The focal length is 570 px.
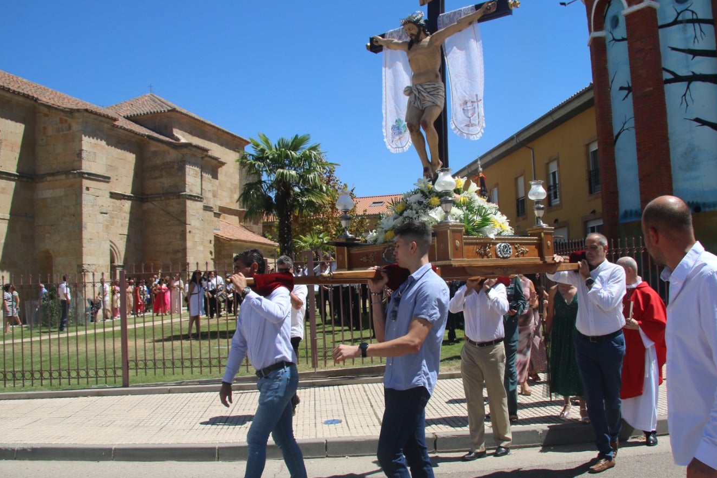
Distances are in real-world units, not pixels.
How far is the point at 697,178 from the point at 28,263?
26.9 meters

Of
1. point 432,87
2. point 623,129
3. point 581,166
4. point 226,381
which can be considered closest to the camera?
point 226,381

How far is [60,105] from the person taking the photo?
2635cm

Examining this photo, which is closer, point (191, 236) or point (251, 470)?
point (251, 470)

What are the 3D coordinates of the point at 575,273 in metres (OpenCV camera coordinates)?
(2.01, 0.32, 5.23)

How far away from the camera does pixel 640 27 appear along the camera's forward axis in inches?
676

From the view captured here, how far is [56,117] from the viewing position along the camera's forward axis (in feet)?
87.0

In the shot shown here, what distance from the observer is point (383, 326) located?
3810mm

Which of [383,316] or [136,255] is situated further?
[136,255]

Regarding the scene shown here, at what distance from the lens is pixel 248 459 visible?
13.9 feet

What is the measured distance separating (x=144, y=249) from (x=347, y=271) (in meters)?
29.1

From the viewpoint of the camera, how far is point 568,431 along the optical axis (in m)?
6.12

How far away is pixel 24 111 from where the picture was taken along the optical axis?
1036 inches

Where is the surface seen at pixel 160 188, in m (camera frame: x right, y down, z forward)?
(-10.74, -2.72, 30.93)

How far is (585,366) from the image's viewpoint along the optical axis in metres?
5.09

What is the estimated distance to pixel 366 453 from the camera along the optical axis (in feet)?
19.9

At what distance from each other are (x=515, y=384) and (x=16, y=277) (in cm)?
2507

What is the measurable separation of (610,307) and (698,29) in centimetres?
1564

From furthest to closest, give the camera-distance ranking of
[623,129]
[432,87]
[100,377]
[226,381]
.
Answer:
[623,129] > [100,377] > [432,87] > [226,381]

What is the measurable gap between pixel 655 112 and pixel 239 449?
16.1 meters

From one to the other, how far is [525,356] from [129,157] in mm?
27282

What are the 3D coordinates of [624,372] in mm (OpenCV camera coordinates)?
(2667, 1332, 5639)

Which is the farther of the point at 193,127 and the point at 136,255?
the point at 193,127
